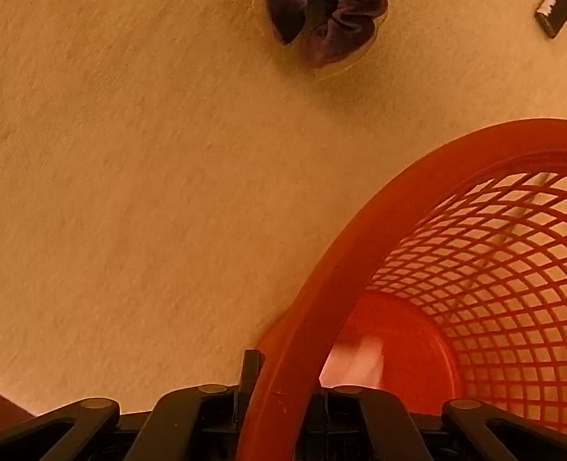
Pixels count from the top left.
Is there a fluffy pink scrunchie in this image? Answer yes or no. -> No.
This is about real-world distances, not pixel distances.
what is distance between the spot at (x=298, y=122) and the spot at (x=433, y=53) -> 3.5in.
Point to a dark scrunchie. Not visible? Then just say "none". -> (x=323, y=2)
